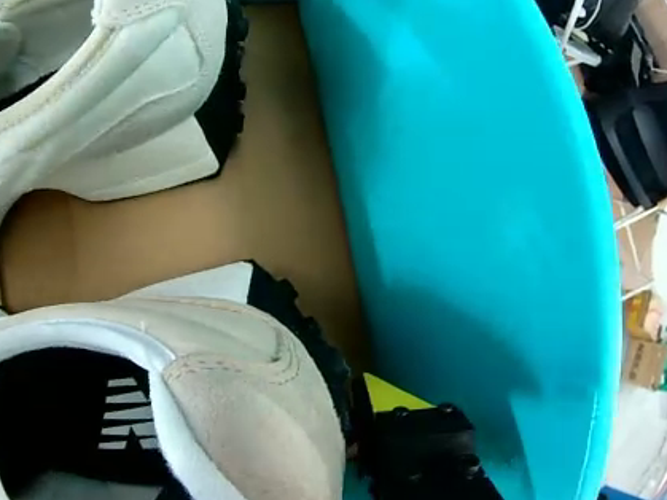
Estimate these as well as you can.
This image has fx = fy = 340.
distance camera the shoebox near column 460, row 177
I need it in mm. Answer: 79mm
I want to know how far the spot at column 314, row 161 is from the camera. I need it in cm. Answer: 17.1cm
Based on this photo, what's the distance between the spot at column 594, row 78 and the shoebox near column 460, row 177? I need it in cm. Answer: 127.0cm
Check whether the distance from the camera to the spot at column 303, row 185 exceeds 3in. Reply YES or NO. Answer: YES
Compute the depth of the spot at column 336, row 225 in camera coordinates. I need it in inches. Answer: 6.8in
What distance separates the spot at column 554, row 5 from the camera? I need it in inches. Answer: 23.2in
